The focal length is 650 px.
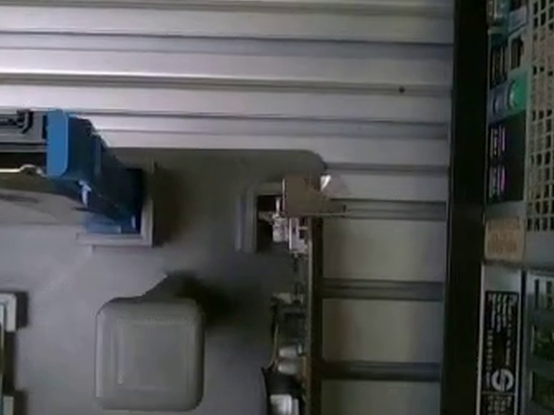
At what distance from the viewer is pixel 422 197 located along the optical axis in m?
0.33

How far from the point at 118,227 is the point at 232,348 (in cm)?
8.2

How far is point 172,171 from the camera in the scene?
315 millimetres

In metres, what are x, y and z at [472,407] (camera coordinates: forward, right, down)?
(0.308, 0.089, 0.092)

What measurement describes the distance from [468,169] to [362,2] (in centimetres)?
9.9

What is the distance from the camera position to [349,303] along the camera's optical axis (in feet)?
1.07

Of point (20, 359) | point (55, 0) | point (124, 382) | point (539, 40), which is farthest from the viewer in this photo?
point (55, 0)

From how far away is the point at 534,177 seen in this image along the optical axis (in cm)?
26.8

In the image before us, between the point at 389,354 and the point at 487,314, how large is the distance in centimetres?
5.0

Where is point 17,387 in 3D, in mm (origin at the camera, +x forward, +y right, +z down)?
(299, -125, 87)

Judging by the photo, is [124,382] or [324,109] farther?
[324,109]

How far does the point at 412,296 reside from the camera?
12.95 inches

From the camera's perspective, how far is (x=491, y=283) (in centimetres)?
31.2

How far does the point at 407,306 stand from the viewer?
0.33m

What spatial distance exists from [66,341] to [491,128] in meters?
0.22

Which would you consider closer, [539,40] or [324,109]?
[539,40]

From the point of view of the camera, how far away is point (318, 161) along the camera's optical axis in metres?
0.32

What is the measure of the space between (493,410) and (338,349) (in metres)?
0.07

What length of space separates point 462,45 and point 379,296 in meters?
0.13

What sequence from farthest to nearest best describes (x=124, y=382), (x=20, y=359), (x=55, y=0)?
(x=55, y=0) → (x=20, y=359) → (x=124, y=382)

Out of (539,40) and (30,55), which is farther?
(30,55)

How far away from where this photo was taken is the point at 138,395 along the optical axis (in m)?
0.17

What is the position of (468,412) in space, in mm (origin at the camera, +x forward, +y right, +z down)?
(308, 88, 95)
